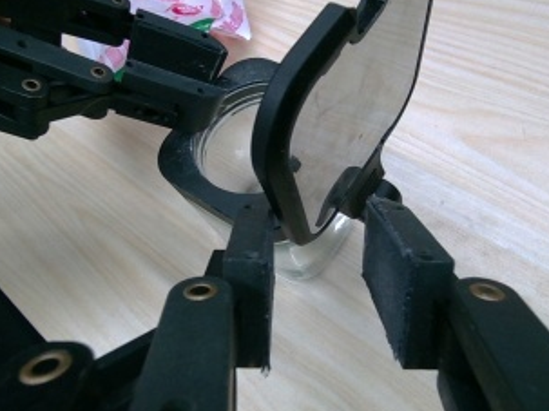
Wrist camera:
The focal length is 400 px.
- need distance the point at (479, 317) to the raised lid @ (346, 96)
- 6.3 centimetres
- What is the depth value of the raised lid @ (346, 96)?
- 10.2 centimetres
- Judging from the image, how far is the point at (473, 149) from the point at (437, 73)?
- 6.2 centimetres
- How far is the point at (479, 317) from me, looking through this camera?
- 6.2 centimetres
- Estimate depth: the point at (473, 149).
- 22.9 centimetres
